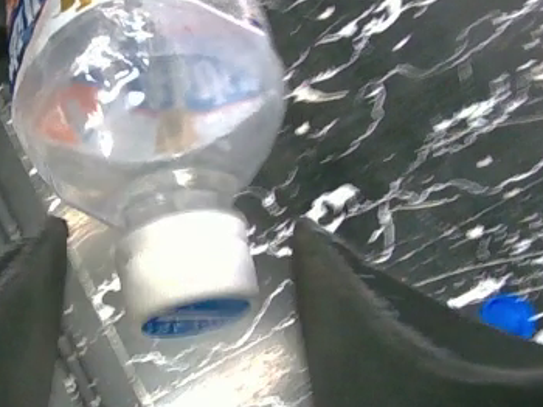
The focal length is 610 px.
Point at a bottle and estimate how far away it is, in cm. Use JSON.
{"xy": [148, 75], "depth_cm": 12.6}
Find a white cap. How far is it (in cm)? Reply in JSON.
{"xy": [186, 269], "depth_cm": 12.3}
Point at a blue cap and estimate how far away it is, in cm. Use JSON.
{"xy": [511, 313], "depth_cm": 39.1}
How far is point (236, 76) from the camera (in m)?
0.136
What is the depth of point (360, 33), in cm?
45.2
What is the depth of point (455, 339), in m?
0.076
